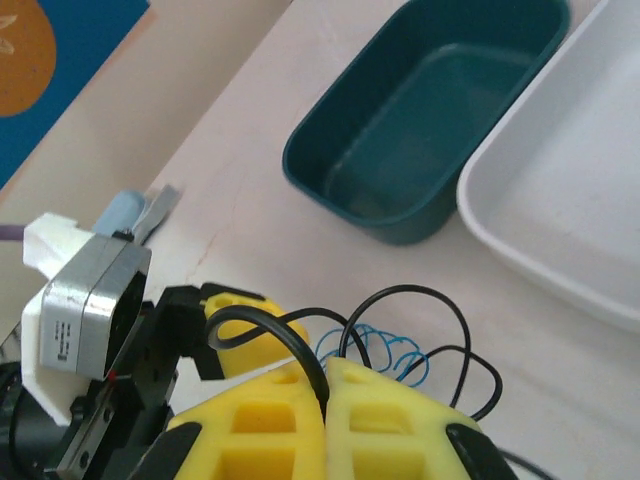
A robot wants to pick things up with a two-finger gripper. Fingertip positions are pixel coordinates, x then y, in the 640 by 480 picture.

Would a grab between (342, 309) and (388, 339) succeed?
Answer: Yes

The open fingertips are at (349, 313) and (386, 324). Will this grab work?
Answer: Yes

